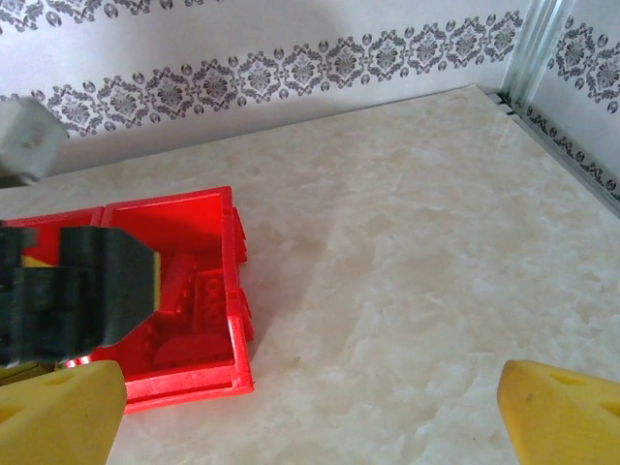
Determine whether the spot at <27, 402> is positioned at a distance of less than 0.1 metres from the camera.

Yep.

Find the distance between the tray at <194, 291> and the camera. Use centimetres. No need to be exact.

36 centimetres.

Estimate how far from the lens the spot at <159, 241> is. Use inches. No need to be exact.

15 inches.

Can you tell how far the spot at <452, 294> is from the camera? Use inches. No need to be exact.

15 inches.

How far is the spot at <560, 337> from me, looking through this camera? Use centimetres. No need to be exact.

33 centimetres.

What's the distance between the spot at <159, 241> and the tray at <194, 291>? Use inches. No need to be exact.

3 inches.

